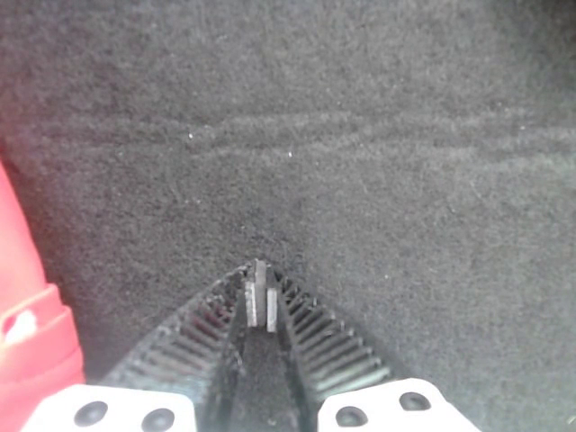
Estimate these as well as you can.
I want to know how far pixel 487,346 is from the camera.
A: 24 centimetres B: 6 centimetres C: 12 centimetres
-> C
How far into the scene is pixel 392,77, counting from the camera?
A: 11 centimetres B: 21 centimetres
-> A
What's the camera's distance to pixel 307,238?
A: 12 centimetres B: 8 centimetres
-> A
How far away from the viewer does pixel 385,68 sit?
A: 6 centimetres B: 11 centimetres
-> B
